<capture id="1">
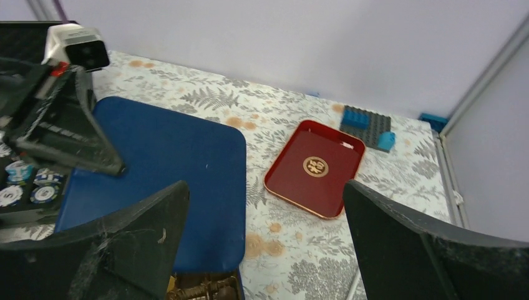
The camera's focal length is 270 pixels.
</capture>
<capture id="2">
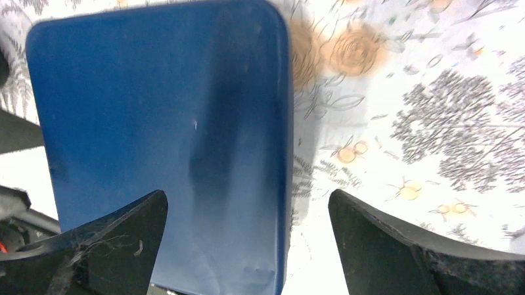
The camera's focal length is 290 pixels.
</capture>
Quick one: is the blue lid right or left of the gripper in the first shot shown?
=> left
